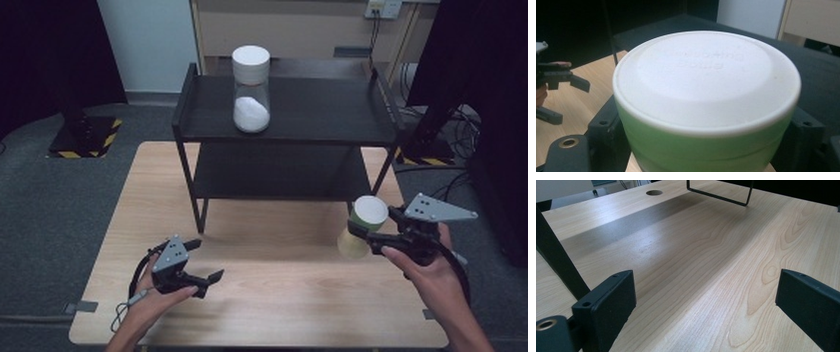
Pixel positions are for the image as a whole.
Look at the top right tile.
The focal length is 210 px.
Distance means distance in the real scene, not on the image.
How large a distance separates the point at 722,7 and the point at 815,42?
727 mm

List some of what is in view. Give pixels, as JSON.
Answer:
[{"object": "white lid", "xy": [706, 117]}]

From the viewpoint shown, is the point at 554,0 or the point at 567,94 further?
the point at 554,0

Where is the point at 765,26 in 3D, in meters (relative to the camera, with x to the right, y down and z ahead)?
(0.550, -0.429, 1.525)

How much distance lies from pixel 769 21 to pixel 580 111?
1.413 m

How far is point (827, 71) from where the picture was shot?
0.307m

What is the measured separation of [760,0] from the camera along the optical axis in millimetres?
1466

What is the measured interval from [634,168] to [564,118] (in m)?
0.211

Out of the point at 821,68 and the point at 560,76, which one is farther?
the point at 560,76

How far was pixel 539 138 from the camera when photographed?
37.5cm

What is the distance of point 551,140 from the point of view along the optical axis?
37.3 centimetres

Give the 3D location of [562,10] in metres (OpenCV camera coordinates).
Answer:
(-0.626, -0.374, 0.995)

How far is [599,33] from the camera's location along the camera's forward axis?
1.151 m

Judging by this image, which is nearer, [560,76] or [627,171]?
[627,171]

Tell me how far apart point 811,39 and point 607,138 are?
1.678 m

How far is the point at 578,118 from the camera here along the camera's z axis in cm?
42.0

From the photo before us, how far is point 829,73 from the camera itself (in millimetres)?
303

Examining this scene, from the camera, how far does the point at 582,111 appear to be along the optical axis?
439 millimetres
